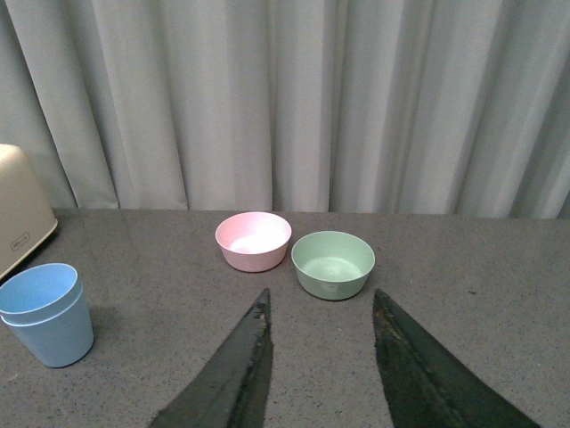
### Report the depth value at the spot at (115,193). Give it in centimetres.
It's about 72.1 centimetres away.

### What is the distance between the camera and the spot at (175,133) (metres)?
It's about 0.654 metres away.

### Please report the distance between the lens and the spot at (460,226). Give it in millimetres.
That's 662 millimetres.

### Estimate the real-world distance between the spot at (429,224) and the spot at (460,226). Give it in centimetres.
That's roughly 5.6 centimetres.

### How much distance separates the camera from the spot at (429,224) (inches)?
That's 26.5 inches.

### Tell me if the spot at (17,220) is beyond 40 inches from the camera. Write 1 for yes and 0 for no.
0

